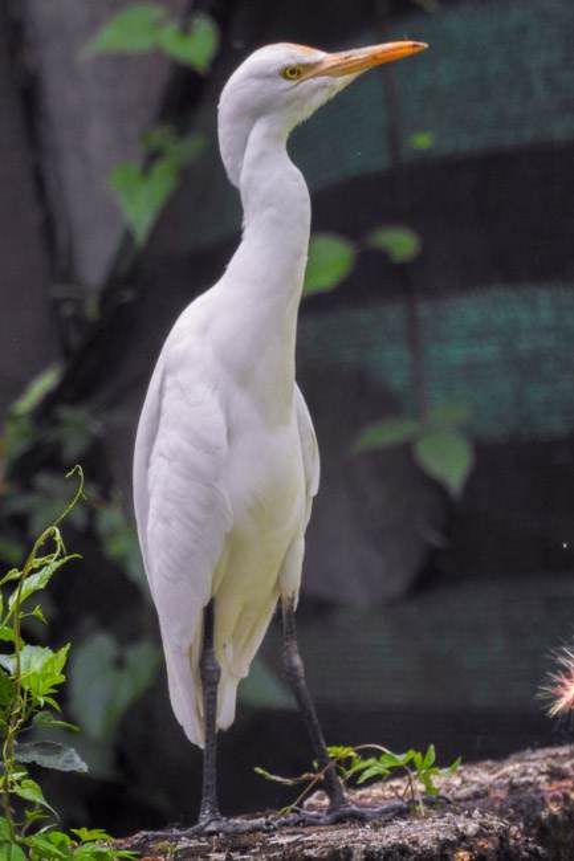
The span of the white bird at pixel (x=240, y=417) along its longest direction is 1.4 ft.
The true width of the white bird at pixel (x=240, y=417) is 0.3 ft.
